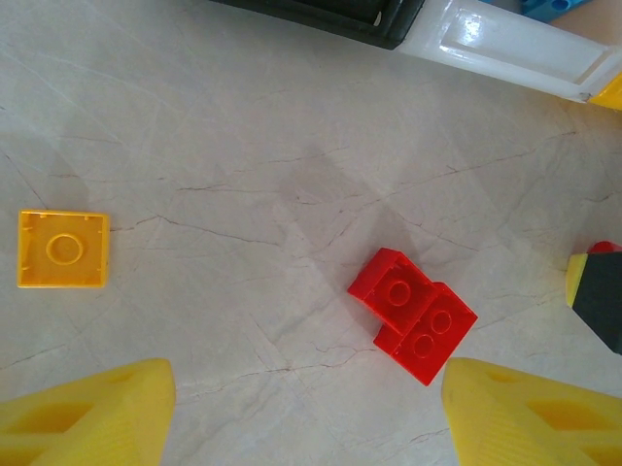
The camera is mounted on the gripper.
Q: Suppose I flip the picture like a mirror. Where does the red lego brick at (392, 286) land relative to the yellow tile at (63, 245): left or right?
A: Left
Q: If a flashlight at the yellow tile at (63, 245) were aimed straight at the red lego brick at (392, 286), which way across the photo would its beam point, left or right?
A: Right
